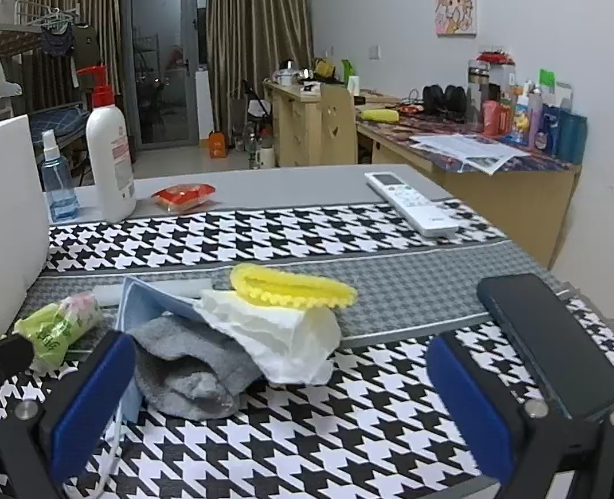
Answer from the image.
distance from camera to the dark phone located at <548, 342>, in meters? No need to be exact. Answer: 0.21
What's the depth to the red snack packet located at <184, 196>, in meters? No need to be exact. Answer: 0.41
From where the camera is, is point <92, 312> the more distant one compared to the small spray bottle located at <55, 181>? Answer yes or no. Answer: no
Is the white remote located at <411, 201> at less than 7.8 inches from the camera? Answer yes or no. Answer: no
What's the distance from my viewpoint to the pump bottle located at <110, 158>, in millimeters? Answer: 361
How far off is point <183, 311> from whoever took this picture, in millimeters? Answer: 204
